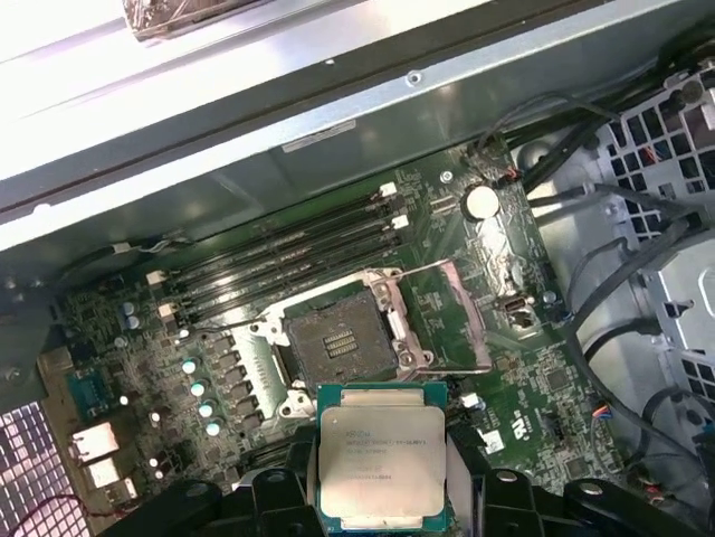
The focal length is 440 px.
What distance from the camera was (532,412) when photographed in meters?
0.285

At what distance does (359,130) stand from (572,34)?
8.2 cm

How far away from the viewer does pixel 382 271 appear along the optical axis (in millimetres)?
279

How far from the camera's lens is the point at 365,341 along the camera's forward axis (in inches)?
10.93

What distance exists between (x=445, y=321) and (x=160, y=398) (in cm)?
18.8

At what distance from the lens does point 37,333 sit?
8.78 inches

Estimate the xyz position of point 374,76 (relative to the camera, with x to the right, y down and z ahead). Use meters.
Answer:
(0.006, -0.058, 0.130)

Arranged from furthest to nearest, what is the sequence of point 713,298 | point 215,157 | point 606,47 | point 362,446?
point 713,298 > point 606,47 > point 362,446 > point 215,157

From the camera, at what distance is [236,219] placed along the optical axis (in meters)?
0.269

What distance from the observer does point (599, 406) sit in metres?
0.269

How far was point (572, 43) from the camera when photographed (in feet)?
0.465

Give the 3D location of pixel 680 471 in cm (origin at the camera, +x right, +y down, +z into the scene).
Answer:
(20.9, 12.6, 28.1)

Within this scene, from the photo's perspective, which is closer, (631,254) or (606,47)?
(606,47)

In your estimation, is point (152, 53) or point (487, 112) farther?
point (152, 53)

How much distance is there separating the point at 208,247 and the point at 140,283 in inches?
1.93

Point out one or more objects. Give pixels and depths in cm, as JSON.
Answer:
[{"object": "cpu", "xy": [381, 459], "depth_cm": 15.1}, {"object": "open socket", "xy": [340, 340], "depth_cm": 27.8}, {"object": "motherboard", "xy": [525, 379], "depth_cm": 28.4}]

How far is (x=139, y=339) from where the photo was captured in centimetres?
27.9

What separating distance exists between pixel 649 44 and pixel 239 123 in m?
0.201
